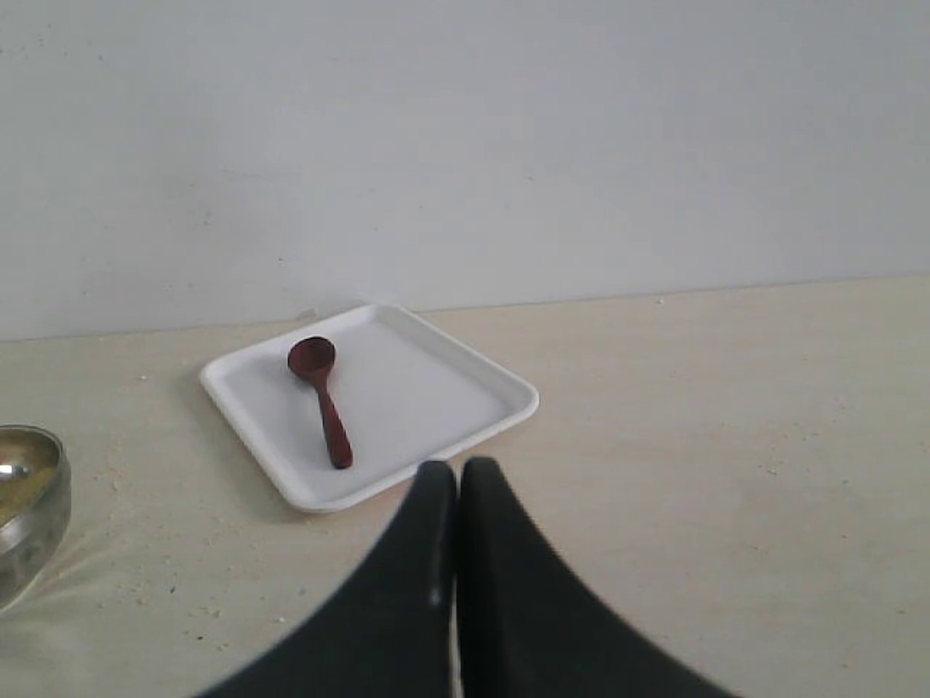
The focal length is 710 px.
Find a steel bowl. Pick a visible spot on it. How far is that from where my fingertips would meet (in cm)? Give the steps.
Where the fingertips would meet: pixel (459, 508), depth ≈ 12.0 cm
Steel bowl: pixel (34, 461), depth ≈ 45.2 cm
Ahead = object depth - fingertip depth = 45.2 - 12.0 = 33.2 cm
Right of the fingertips ≈ -26.7 cm
Down from the fingertips ≈ 5.8 cm
Total distance = sqrt(ahead^2 + right^2 + down^2) = sqrt(33.2^2 + (-26.7)^2 + 5.8^2) = 43.0 cm
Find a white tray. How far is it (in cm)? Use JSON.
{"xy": [417, 396], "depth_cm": 55.7}
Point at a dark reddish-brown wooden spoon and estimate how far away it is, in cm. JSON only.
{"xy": [311, 359], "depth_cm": 60.5}
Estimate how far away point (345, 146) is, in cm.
63.2
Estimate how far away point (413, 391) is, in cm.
56.5
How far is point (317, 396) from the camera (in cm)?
56.6
